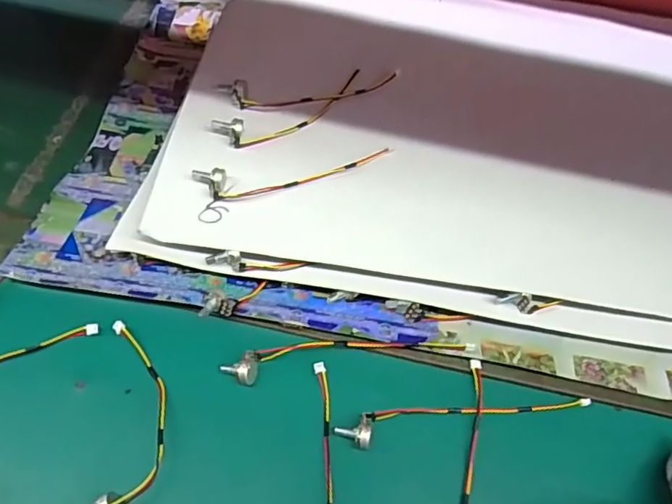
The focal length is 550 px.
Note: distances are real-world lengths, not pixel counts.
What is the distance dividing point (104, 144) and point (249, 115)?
151 millimetres

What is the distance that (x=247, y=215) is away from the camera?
412 mm

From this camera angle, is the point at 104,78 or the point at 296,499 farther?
the point at 104,78

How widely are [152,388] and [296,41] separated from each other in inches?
13.18

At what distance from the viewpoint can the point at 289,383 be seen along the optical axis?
1.249 feet

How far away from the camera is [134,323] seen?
15.39 inches

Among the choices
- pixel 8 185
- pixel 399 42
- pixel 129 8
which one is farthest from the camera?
pixel 129 8

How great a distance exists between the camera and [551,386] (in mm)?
395

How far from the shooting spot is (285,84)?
476mm

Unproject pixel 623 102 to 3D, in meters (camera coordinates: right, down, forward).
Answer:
(0.295, -0.154, 0.561)

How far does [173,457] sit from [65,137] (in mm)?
318

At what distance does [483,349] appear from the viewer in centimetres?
39.9

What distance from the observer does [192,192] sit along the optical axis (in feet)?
1.382

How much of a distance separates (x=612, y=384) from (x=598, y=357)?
22 mm

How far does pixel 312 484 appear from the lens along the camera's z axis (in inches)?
13.64

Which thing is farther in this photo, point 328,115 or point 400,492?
point 328,115

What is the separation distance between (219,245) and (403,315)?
0.145 meters

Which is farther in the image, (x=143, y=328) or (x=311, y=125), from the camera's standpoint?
(x=311, y=125)

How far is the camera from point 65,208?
453 millimetres

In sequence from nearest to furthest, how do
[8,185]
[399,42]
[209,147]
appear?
1. [209,147]
2. [8,185]
3. [399,42]

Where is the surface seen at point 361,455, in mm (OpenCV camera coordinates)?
(17, 133, 356)

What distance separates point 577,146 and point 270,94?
34.3 cm

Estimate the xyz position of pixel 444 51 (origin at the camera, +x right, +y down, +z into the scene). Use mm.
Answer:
(106, -196, 535)
